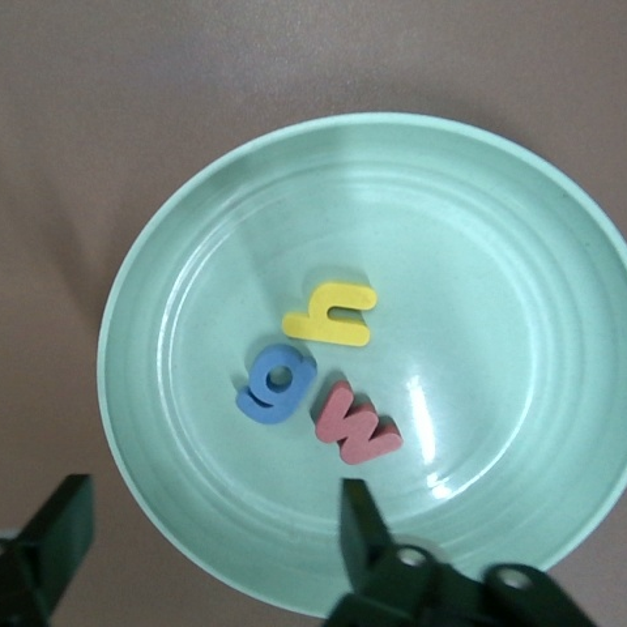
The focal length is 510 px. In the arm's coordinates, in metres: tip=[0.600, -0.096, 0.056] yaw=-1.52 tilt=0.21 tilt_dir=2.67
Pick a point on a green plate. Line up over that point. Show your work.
Green plate: pixel (510, 359)
Where the gripper would land: (237, 430)
Error right in the picture ≈ 0.108 m
Error up in the picture ≈ 0.035 m
Picture right, in the arm's axes = (cos(yaw), sin(yaw)) = (cos(-1.52), sin(-1.52)) = (0.051, -0.999)
Picture up, in the arm's axes = (-sin(yaw), cos(yaw)) = (0.999, 0.051)
Move = error right * picture right + error up * picture up = 0.108 * (0.051, -0.999) + 0.035 * (0.999, 0.051) = (0.040, -0.106) m
Goal = tip + move = (0.600, -0.096) + (0.040, -0.106) = (0.640, -0.202) m
Distance to move = sqrt(0.040^2 + (-0.106)^2) = 0.113 m
Lined up to begin with (within 0.02 m)? 0.113 >= 0.02, so no
